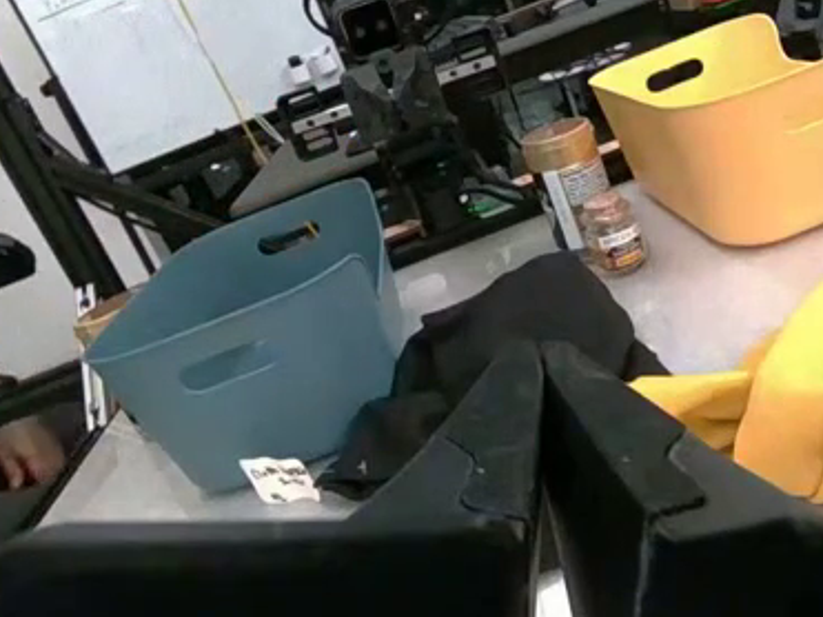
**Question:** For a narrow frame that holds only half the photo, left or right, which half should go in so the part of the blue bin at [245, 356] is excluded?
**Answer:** right

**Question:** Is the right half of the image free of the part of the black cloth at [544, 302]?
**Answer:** no

